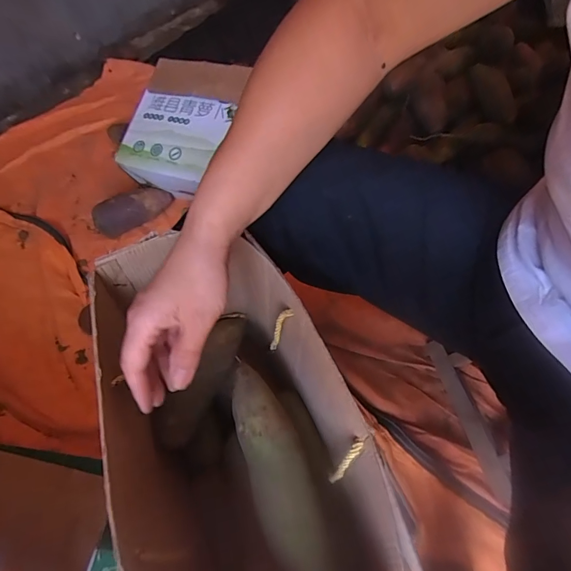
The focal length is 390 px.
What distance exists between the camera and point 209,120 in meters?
0.817

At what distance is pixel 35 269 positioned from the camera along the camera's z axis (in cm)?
82.9

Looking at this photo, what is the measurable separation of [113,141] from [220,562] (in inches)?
39.30

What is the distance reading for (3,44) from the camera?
3.491 ft

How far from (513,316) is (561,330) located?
35mm

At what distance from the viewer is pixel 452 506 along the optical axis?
0.556 meters

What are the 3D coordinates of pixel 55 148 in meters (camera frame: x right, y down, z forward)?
(-0.627, -0.375, 1.075)

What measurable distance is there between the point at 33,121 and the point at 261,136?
1156 mm

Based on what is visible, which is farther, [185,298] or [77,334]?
[77,334]

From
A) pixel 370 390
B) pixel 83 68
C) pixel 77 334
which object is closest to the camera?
pixel 370 390

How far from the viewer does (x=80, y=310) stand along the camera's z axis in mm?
771

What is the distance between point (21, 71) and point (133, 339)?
1206mm

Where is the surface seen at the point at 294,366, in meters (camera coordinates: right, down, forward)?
(0.010, 0.092, 0.448)

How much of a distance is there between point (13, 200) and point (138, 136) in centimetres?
38.6

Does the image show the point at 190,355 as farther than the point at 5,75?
No

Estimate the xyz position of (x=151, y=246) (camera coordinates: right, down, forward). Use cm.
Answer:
(-13.6, -3.9, 39.9)

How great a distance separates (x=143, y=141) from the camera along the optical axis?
2.721 feet

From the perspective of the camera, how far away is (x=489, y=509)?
1.854 feet

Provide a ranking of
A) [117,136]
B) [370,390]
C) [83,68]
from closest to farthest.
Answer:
[370,390] → [117,136] → [83,68]

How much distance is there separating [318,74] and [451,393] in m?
0.528

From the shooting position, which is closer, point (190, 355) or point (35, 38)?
point (190, 355)

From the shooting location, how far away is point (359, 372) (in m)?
0.677

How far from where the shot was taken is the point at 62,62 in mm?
1194
